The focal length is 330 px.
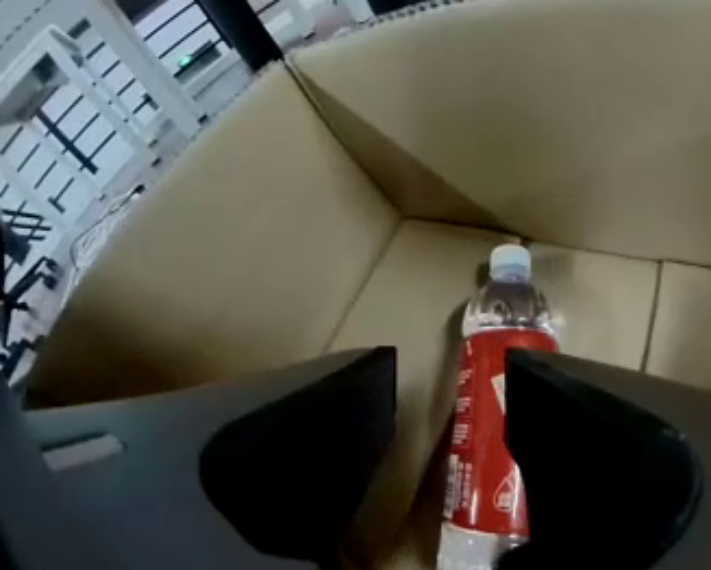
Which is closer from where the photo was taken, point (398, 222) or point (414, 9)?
point (414, 9)

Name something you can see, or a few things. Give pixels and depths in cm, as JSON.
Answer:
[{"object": "red-labelled bottle", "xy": [488, 436], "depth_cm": 16.2}, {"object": "open cardboard box", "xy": [662, 122], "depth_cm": 9.0}]

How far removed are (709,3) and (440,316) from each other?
0.262 meters

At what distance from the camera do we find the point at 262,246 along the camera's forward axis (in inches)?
10.08

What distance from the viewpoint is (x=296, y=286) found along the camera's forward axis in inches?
11.30

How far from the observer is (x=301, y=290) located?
292mm

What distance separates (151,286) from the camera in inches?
8.45

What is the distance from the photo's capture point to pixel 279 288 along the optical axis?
0.277m

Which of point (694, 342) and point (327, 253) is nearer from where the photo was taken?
point (694, 342)

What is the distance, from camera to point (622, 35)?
0.071 meters

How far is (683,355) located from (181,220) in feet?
1.095

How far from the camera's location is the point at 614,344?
179mm

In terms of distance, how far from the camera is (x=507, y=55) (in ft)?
0.370

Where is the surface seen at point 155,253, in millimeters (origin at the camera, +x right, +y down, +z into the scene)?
(-130, -14, 210)

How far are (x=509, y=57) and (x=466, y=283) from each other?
0.185 meters

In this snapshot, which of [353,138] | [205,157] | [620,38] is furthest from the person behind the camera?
[353,138]

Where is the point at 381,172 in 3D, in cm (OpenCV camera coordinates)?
(2.1, -9.9, 28.1)

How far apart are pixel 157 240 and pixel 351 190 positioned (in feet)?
0.527
